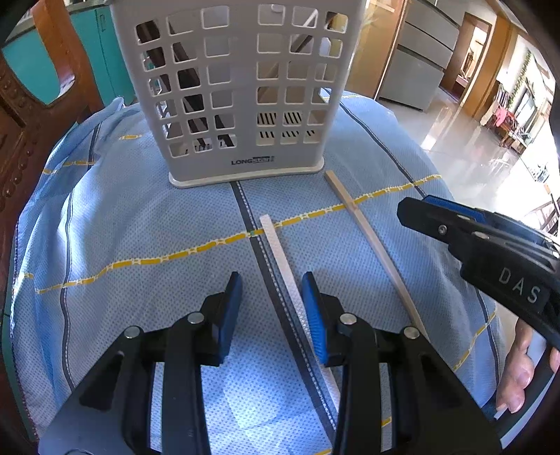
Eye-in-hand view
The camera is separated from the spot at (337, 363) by 7 centimetres.
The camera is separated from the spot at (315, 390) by 9 centimetres.
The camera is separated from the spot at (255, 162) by 16 centimetres.
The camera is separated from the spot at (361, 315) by 12 centimetres.
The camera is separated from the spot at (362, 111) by 24 centimetres.
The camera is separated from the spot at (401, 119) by 120 centimetres.
